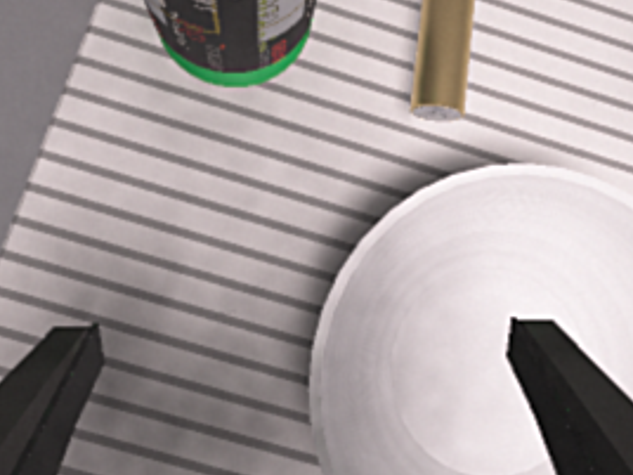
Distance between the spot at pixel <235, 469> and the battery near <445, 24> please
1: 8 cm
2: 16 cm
2: 16 cm
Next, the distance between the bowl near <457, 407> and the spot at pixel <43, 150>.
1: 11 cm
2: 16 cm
2: 16 cm
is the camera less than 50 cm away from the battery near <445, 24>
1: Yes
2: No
1: Yes
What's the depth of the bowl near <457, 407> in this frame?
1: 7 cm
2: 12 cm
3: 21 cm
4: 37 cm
3: 21 cm
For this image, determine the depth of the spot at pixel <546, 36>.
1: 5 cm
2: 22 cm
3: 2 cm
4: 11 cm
2: 22 cm
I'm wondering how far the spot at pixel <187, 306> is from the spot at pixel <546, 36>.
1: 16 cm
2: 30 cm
1: 16 cm
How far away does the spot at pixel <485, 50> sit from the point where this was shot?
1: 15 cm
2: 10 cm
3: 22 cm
3: 22 cm
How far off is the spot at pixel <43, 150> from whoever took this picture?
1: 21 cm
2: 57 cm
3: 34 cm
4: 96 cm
1: 21 cm
